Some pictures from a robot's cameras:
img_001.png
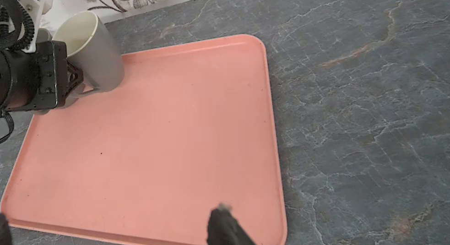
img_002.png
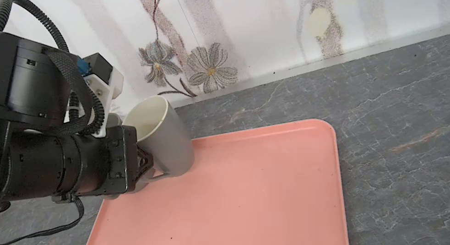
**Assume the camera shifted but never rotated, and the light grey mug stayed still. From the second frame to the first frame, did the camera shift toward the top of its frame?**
No

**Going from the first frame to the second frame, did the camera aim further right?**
No

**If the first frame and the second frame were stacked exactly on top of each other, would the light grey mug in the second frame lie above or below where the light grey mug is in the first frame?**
Below

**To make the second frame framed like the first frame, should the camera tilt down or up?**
Down

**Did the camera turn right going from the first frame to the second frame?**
No

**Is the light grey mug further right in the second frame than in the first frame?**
Yes

